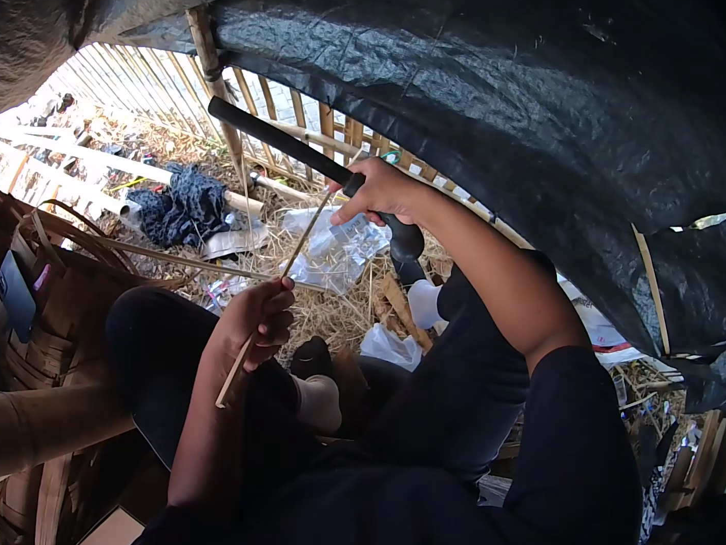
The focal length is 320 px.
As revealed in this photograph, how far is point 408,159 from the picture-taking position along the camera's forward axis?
887 mm

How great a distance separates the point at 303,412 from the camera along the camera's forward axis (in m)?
0.541

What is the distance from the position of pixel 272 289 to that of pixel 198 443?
210mm

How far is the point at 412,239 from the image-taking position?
408mm

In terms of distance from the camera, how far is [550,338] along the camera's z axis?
12.38 inches

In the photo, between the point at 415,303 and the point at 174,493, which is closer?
the point at 174,493

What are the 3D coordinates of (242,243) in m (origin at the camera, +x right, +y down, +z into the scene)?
(-0.500, -0.124, 1.238)

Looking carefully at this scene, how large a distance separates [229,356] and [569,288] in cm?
110.7

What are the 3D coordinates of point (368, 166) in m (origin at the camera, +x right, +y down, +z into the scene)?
(0.010, -0.140, 0.404)

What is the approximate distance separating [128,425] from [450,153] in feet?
2.652

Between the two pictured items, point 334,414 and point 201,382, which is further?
point 334,414

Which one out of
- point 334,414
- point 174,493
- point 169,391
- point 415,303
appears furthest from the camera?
point 415,303

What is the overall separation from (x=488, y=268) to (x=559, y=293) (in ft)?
0.311

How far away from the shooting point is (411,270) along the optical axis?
88.3 cm

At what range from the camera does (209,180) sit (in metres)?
1.163

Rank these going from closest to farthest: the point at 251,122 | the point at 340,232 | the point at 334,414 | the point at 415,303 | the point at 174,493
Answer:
the point at 174,493 → the point at 251,122 → the point at 334,414 → the point at 415,303 → the point at 340,232

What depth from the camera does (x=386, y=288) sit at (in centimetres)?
97.8

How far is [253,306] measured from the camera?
331 mm

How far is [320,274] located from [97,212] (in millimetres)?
1227

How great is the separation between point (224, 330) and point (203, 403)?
0.297 feet

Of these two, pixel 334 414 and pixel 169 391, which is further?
pixel 334 414

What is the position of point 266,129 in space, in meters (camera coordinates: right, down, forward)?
(-0.141, -0.220, 0.429)

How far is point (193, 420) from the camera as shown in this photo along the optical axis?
296mm
